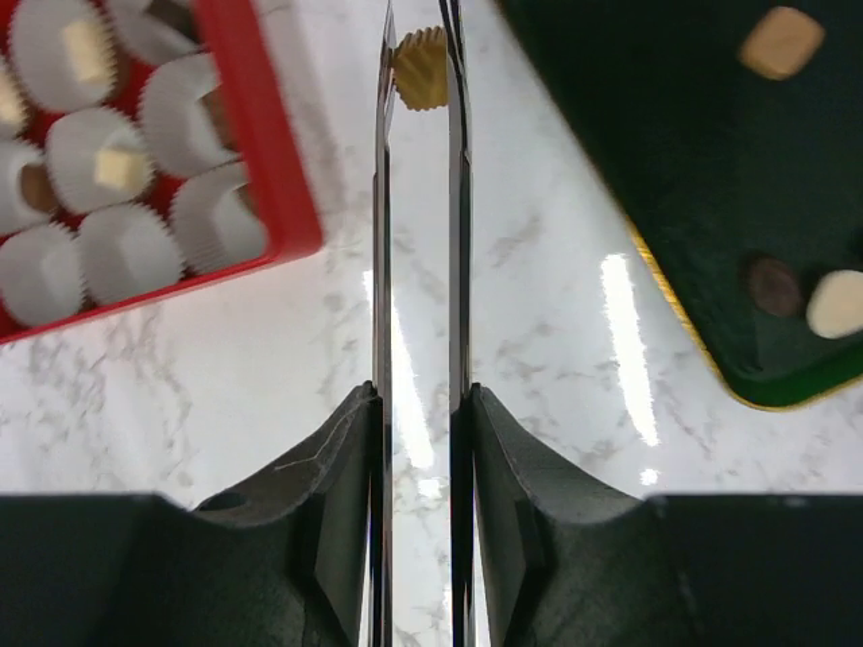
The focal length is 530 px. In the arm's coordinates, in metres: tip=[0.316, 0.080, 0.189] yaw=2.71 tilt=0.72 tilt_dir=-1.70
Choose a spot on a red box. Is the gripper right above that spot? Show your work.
Red box: at (229, 27)
Spot straight below the gripper: (498, 306)
Error right in the image ≈ -0.140 m
Error up in the image ≈ 0.153 m
Image right, in the arm's axes = (cos(yaw), sin(yaw)) = (cos(2.71), sin(2.71)) = (-0.908, 0.418)
Image up, in the arm's axes = (-sin(yaw), cos(yaw)) = (-0.418, -0.908)
Move = error right × image right + error up × image up = -0.140 × (-0.908, 0.418) + 0.153 × (-0.418, -0.908) = (0.063, -0.197) m
New position = tip + move = (0.316, 0.080) + (0.063, -0.197) = (0.379, -0.117) m
Distance to move = √(0.063² + (-0.197)²) = 0.207 m
Lined up (within 0.02 m)? 0.207 ≥ 0.02, so no
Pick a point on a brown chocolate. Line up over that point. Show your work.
Brown chocolate: at (771, 282)
Spot straight below the gripper: (498, 306)
Error right in the image ≈ 0.140 m
Error up in the image ≈ 0.021 m
Image right, in the arm's axes = (cos(yaw), sin(yaw)) = (cos(2.71), sin(2.71)) = (-0.908, 0.418)
Image up, in the arm's axes = (-sin(yaw), cos(yaw)) = (-0.418, -0.908)
Move = error right × image right + error up × image up = 0.140 × (-0.908, 0.418) + 0.021 × (-0.418, -0.908) = (-0.136, 0.039) m
New position = tip + move = (0.316, 0.080) + (-0.136, 0.039) = (0.180, 0.119) m
Distance to move = √((-0.136)² + 0.039²) = 0.141 m
Lined up before the move (within 0.02 m)? 0.141 ≥ 0.02, so no
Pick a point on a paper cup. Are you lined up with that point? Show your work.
Paper cup: at (130, 252)
Spot straight below the gripper: (498, 306)
Error right in the image ≈ -0.253 m
Error up in the image ≈ 0.031 m
Image right, in the arm's axes = (cos(yaw), sin(yaw)) = (cos(2.71), sin(2.71)) = (-0.908, 0.418)
Image up, in the arm's axes = (-sin(yaw), cos(yaw)) = (-0.418, -0.908)
Move = error right × image right + error up × image up = -0.253 × (-0.908, 0.418) + 0.031 × (-0.418, -0.908) = (0.217, -0.134) m
New position = tip + move = (0.316, 0.080) + (0.217, -0.134) = (0.533, -0.054) m
Distance to move = √(0.217² + (-0.134)²) = 0.255 m
Lined up (within 0.02 m)? 0.255 ≥ 0.02, so no
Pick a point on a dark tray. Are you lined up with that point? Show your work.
Dark tray: at (730, 165)
Spot straight below the gripper: (498, 306)
Error right in the image ≈ 0.119 m
Error up in the image ≈ 0.079 m
Image right, in the arm's axes = (cos(yaw), sin(yaw)) = (cos(2.71), sin(2.71)) = (-0.908, 0.418)
Image up, in the arm's axes = (-sin(yaw), cos(yaw)) = (-0.418, -0.908)
Move = error right × image right + error up × image up = 0.119 × (-0.908, 0.418) + 0.079 × (-0.418, -0.908) = (-0.141, -0.022) m
New position = tip + move = (0.316, 0.080) + (-0.141, -0.022) = (0.175, 0.058) m
Distance to move = √((-0.141)² + (-0.022)²) = 0.143 m
Lined up (within 0.02 m)? 0.143 ≥ 0.02, so no
